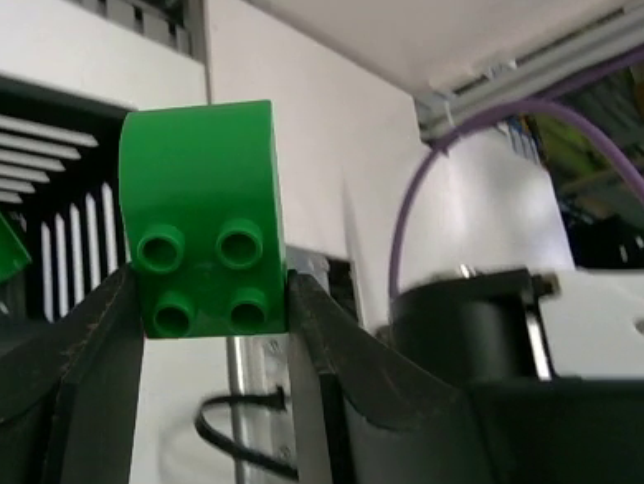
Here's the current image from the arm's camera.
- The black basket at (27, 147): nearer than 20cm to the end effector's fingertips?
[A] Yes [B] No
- A
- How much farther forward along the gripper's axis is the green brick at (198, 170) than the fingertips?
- 7mm.
